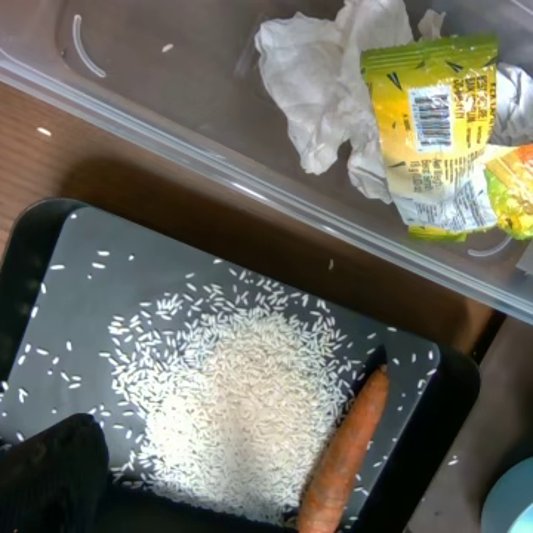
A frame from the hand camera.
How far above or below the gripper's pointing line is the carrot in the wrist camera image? 18.7 cm down
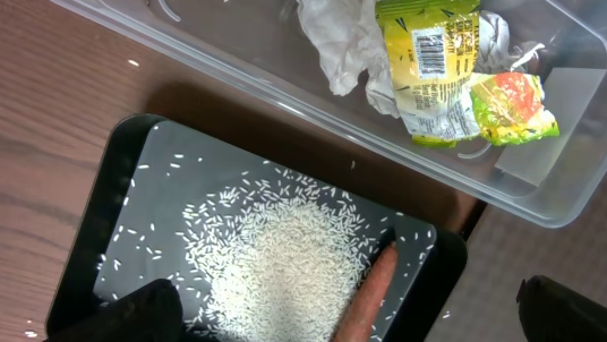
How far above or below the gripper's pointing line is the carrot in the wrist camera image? 18.7 cm down
